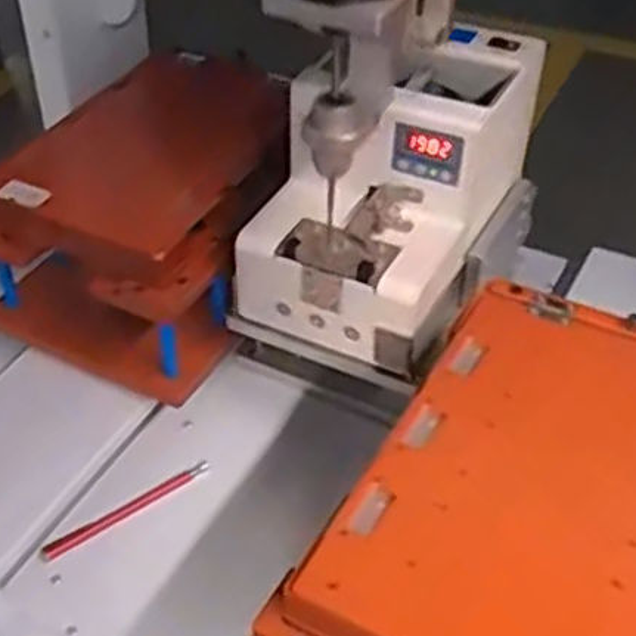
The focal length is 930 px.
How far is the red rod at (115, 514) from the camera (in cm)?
66.3
